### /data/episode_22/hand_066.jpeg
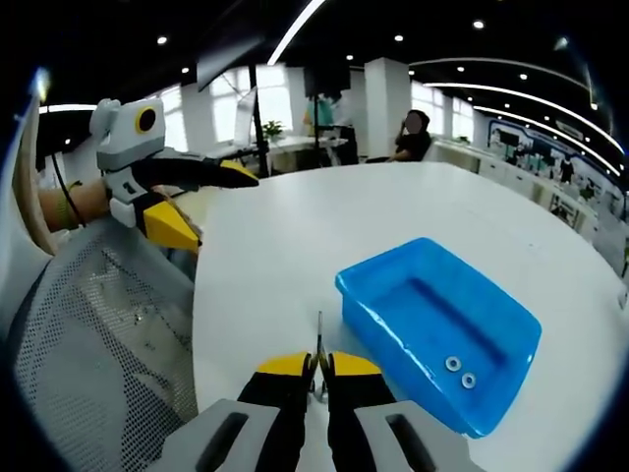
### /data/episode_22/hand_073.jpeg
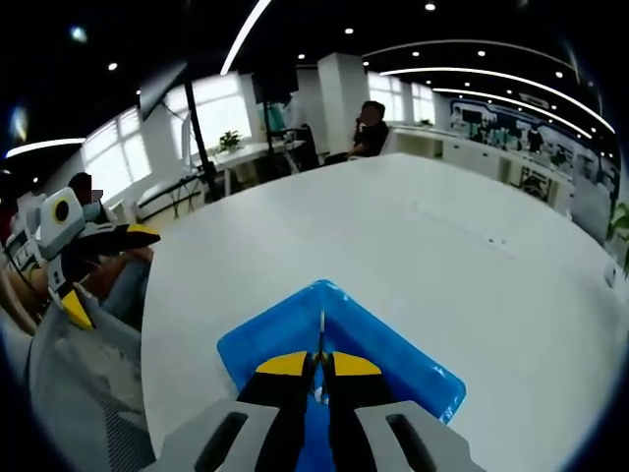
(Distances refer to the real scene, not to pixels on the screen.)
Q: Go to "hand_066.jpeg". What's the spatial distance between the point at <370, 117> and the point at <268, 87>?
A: 2.13 meters
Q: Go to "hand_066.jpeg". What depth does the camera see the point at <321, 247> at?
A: 0.31 meters
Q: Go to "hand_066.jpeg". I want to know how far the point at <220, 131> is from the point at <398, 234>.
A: 4.20 meters
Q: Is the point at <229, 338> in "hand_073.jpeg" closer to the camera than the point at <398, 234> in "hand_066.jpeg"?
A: yes
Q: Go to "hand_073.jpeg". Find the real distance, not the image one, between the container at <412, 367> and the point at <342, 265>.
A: 0.19 meters
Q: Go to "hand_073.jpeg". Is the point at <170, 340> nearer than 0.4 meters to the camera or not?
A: yes
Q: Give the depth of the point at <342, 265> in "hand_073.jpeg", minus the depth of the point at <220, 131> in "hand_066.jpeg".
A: -2.90 meters
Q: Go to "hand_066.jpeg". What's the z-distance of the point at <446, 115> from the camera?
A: 4.04 meters
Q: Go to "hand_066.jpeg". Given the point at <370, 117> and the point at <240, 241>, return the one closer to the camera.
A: the point at <240, 241>
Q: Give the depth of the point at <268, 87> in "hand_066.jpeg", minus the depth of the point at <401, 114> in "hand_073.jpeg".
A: -1.42 meters
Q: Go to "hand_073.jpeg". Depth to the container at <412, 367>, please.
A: 0.13 meters
